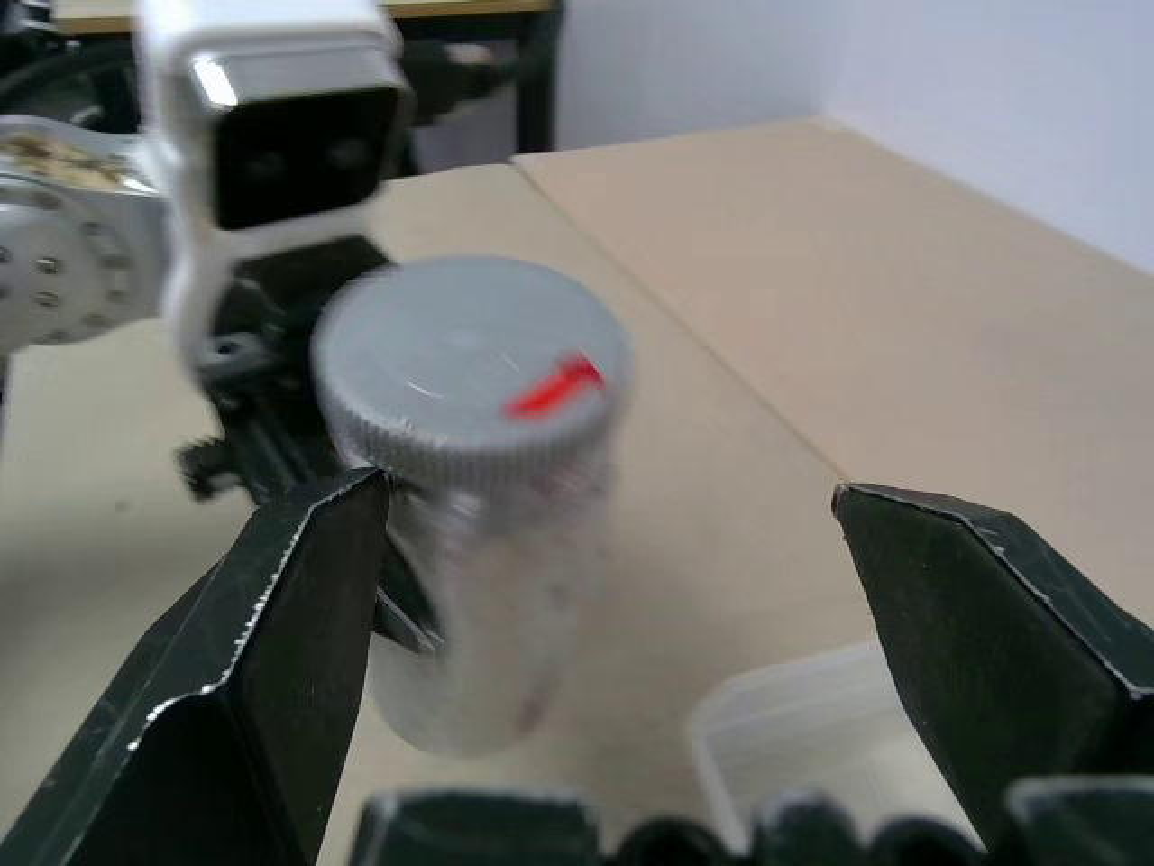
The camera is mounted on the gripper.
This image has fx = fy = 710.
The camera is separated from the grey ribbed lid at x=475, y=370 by 4.2 inches.
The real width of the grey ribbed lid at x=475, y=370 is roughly 1.9 inches.
